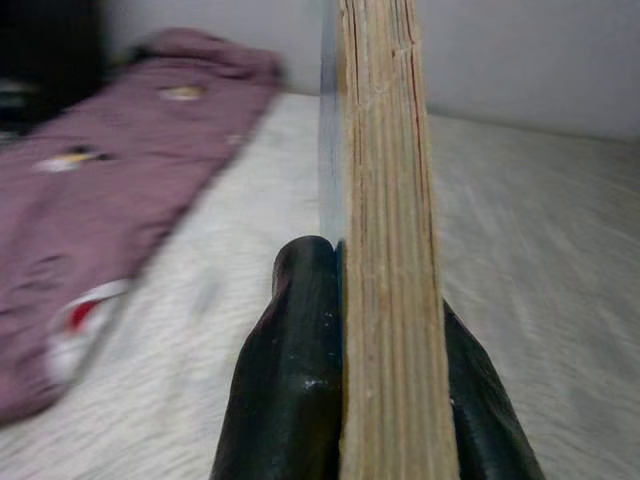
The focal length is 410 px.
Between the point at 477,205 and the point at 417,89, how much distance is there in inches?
34.32

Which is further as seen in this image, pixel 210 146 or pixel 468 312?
pixel 210 146

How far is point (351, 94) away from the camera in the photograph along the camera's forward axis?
72 mm

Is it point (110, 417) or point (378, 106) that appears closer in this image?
point (378, 106)

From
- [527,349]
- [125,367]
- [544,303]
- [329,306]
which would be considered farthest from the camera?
[544,303]

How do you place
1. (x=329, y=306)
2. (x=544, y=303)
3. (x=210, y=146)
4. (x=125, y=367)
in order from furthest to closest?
1. (x=210, y=146)
2. (x=544, y=303)
3. (x=125, y=367)
4. (x=329, y=306)

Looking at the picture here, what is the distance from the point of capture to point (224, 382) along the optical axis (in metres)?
0.48

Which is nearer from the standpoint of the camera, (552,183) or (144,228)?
(144,228)

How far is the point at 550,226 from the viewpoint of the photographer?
0.85m

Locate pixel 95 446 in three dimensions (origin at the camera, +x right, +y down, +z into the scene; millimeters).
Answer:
(-226, 205, 408)

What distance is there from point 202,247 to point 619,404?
0.63m

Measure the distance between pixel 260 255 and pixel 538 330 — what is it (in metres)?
0.44

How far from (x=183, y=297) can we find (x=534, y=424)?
477mm

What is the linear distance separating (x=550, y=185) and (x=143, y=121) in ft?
3.30

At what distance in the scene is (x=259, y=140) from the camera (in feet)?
3.33

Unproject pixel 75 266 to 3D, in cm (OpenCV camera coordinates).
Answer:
(-34.2, 3.5, 56.5)

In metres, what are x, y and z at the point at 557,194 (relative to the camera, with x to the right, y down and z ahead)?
(0.566, -0.112, 0.978)

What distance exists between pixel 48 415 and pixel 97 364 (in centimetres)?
6.8

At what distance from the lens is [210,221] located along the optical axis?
73.3 cm

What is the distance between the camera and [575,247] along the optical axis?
80.3 cm

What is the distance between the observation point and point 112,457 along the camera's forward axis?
0.40 m

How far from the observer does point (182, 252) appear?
657 millimetres

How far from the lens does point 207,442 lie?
0.42 m
